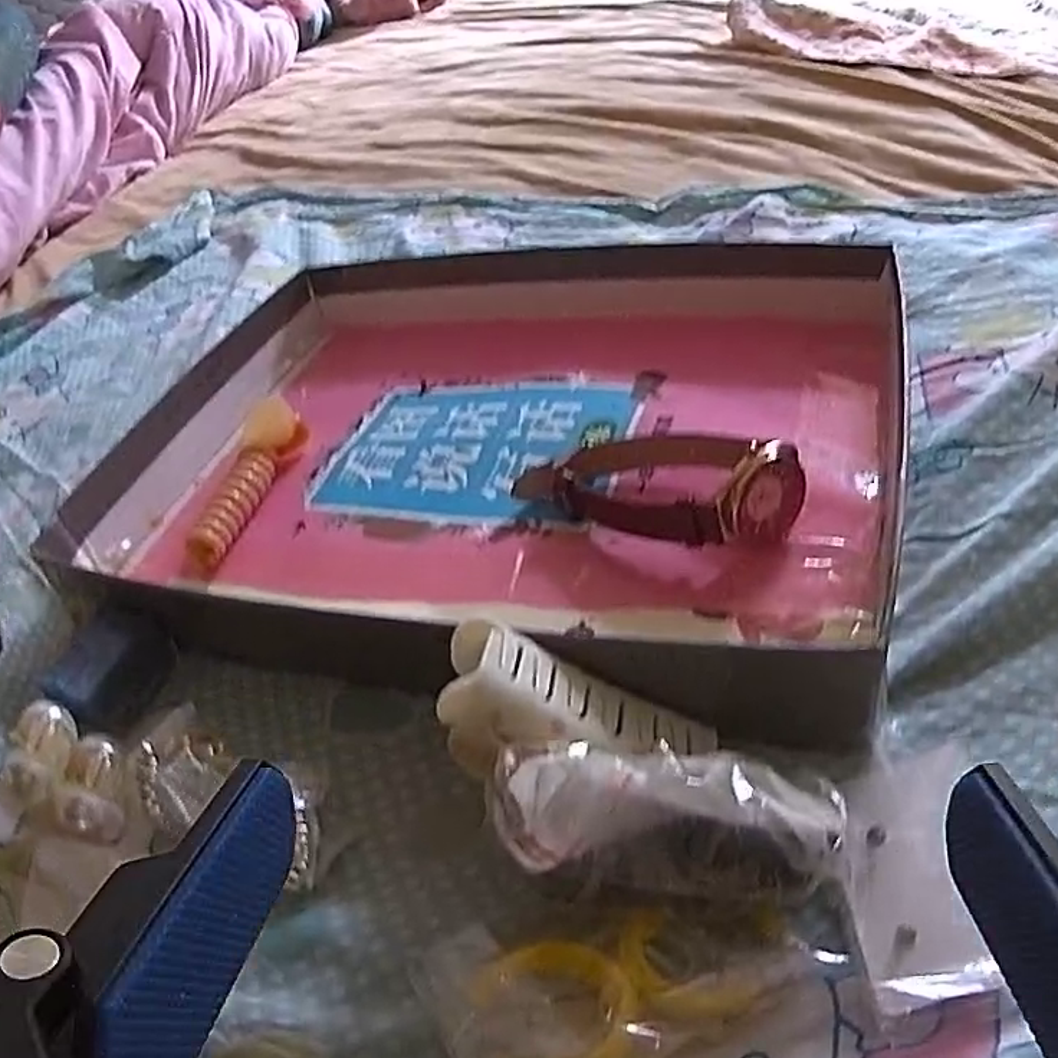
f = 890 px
With respect to the white comb-toothed clip located at (512,692), the small plastic bag located at (719,827) is positioned to the right in the frame.
the depth move for the watch located at (759,496) to reach the small plastic bag located at (719,827), relative to the camera, is closer
If the robot picked up the watch located at (759,496), it would carry it to the white comb-toothed clip located at (512,692) by moving it to the left in the frame.
Considering only the image's vertical axis, the way the white comb-toothed clip located at (512,692) lies from the watch located at (759,496) is down.
